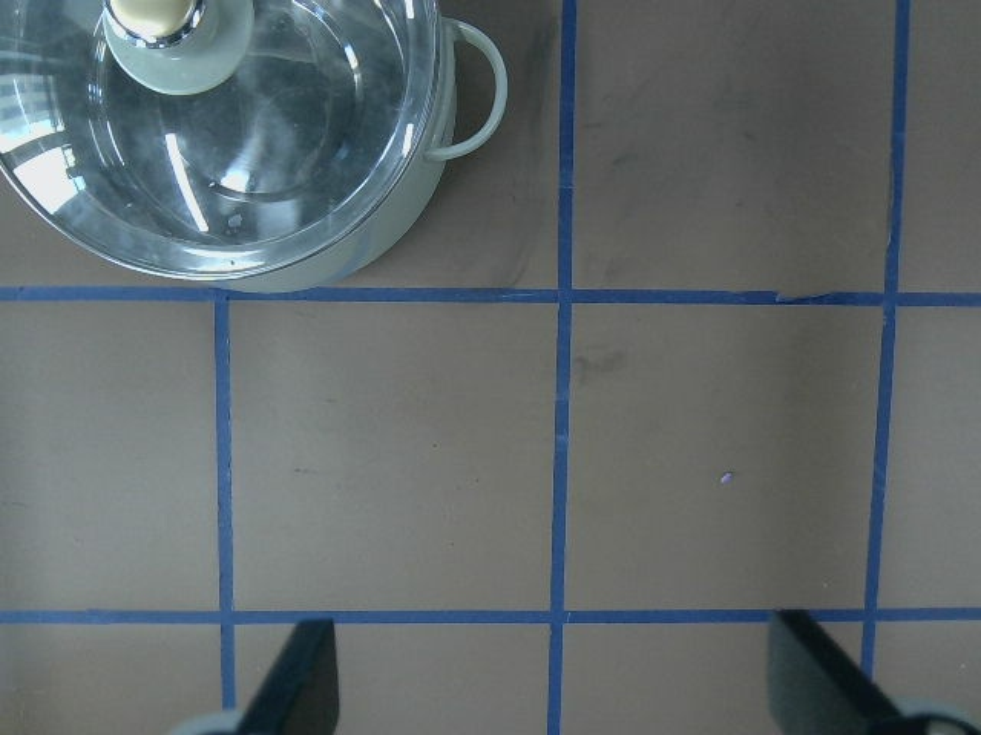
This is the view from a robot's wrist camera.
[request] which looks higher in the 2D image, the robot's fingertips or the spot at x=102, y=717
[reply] the robot's fingertips
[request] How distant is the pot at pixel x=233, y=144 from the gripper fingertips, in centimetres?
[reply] 34.3
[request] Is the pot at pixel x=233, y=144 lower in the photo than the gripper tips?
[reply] no
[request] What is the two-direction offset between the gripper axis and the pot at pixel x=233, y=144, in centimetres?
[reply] 16.0 to the left; 16.2 up
